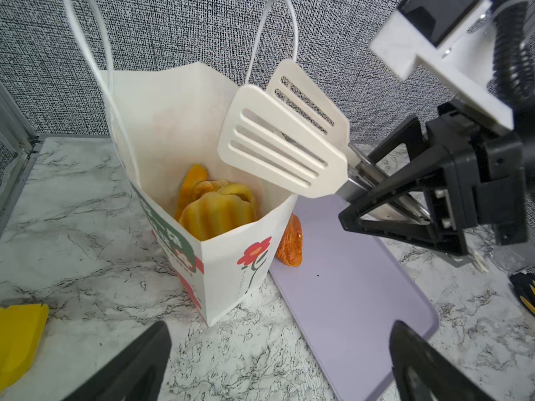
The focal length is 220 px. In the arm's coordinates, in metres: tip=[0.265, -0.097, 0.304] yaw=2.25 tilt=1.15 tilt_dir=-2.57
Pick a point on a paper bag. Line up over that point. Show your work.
Paper bag: pixel (221, 278)
Going straight down, the gripper lands at: (227, 379)
Offset right in the picture ≈ -0.025 m
Offset up in the picture ≈ 0.064 m
Picture right, in the arm's axes = (cos(yaw), sin(yaw)) = (cos(2.25), sin(2.25)) = (-0.628, 0.778)
Picture up, in the arm's axes = (-sin(yaw), cos(yaw)) = (-0.778, -0.628)
Move = offset right · picture right + offset up · picture up = -0.025 · (-0.628, 0.778) + 0.064 · (-0.778, -0.628) = (-0.034, -0.060) m
Goal = tip + move = (0.265, -0.097) + (-0.034, -0.060) = (0.231, -0.157) m
Distance to move = √((-0.034)² + (-0.060)²) = 0.069 m
Lined up before moving (within 0.02 m)? 0.069 ≥ 0.02, so no
